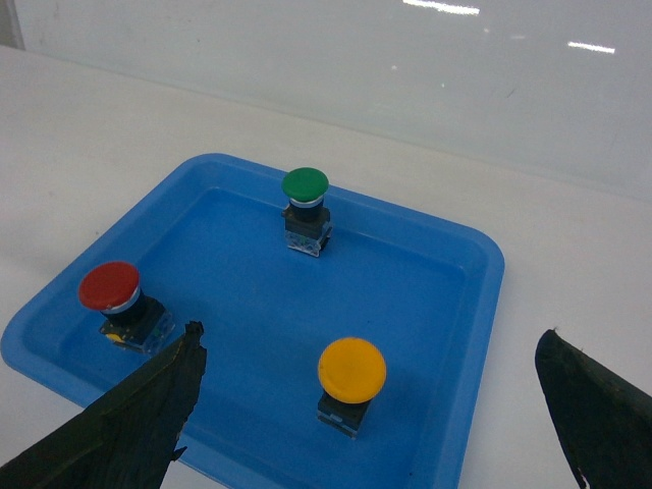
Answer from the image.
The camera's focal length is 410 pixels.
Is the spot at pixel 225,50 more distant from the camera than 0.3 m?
yes
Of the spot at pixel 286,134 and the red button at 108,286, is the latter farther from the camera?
no
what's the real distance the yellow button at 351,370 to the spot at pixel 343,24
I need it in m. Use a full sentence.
The real-world distance between the yellow button at 351,370 and the spot at pixel 343,24 is approximately 0.43 m.
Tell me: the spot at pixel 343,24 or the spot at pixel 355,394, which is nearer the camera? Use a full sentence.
Comparing the spot at pixel 343,24 and the spot at pixel 355,394, the smaller distance from the camera belongs to the spot at pixel 355,394.
